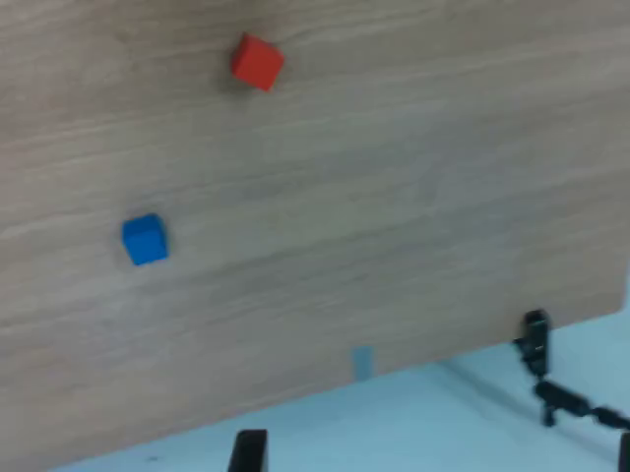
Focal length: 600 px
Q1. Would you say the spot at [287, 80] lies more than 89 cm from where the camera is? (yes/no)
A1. No

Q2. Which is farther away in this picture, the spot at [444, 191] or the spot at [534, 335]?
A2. The spot at [534, 335]

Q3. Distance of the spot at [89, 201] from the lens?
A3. 43.7 cm

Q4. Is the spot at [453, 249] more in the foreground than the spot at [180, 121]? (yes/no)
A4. No

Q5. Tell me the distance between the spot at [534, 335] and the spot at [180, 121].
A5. 39.9 cm

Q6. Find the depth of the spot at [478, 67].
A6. 45.4 cm

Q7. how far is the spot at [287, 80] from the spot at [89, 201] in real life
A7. 16.7 cm

